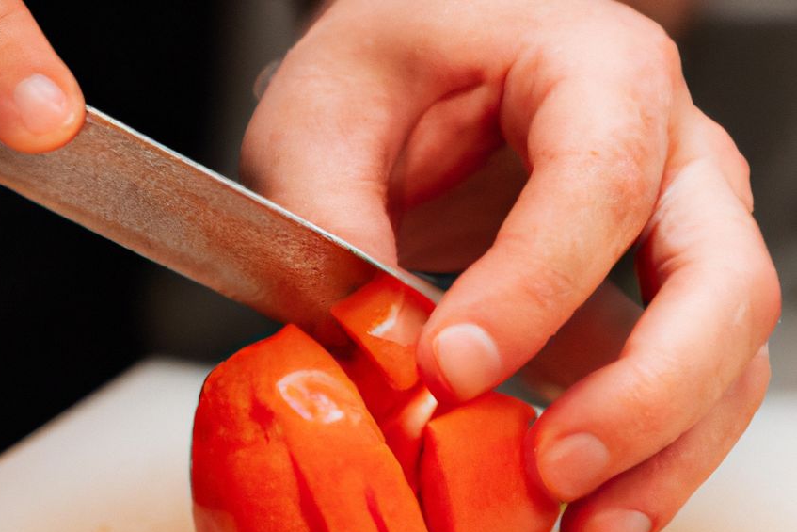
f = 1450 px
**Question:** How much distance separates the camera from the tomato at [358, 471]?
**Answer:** 27.9 cm.

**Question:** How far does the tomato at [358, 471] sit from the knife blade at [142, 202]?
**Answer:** 6.9 cm.

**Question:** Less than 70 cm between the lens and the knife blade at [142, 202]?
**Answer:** Yep.

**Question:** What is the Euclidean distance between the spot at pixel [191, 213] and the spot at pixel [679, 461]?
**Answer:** 11.7 cm.

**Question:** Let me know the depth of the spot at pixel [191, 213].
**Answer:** 29.2 cm.

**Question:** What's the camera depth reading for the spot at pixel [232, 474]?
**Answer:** 28.6 cm.

